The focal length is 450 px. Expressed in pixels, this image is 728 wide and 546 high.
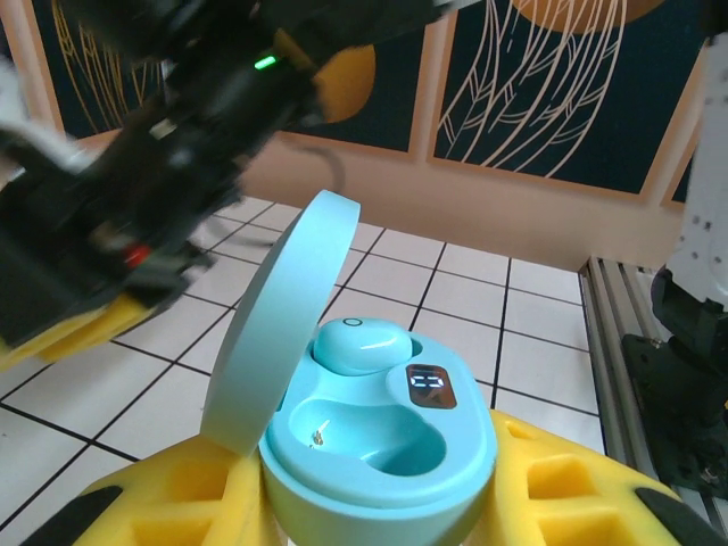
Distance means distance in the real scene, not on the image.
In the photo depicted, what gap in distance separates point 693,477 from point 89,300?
0.456 metres

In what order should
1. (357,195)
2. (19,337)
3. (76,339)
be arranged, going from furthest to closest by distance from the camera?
(357,195) → (76,339) → (19,337)

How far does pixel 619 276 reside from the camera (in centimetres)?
66.5

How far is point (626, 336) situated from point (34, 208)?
0.570m

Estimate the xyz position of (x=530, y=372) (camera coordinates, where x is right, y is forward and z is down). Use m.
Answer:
(0.177, 0.470, 0.102)

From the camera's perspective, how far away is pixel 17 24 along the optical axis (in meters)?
0.523

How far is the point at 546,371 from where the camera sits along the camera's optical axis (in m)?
0.474

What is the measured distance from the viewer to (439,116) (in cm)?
69.1

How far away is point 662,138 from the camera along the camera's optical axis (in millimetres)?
610

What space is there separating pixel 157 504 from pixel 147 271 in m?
0.168

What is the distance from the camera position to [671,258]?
1.237 feet

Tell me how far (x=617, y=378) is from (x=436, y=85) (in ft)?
1.544

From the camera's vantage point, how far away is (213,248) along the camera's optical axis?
62.8 cm

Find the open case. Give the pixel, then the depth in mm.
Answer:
(380, 451), 73 mm

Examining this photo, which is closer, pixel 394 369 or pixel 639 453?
pixel 394 369

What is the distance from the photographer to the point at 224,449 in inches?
2.79

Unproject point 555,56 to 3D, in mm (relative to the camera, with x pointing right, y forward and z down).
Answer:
(264, 607, -299)

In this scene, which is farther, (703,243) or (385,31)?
(703,243)
